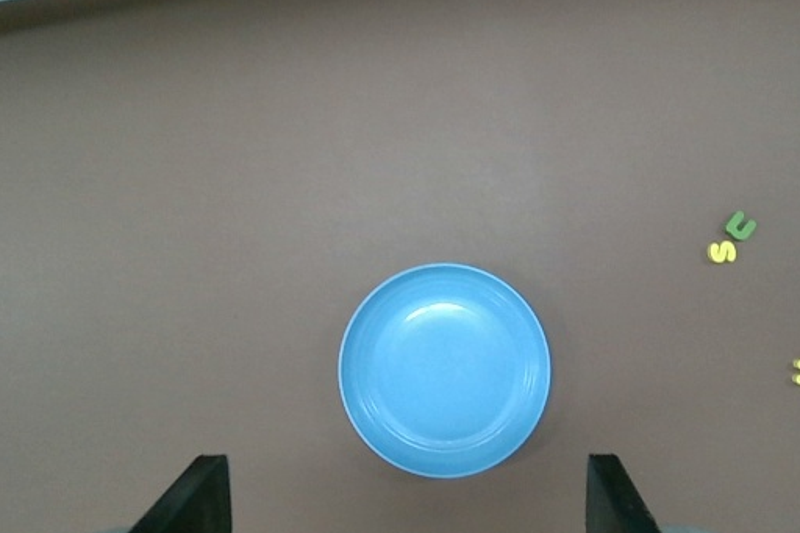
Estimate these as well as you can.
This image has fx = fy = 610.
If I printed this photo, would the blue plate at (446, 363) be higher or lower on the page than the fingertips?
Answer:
higher
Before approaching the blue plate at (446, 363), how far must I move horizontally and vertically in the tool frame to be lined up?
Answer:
right by 0.007m, down by 0.094m
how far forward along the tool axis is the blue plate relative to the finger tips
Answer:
about 0.411m
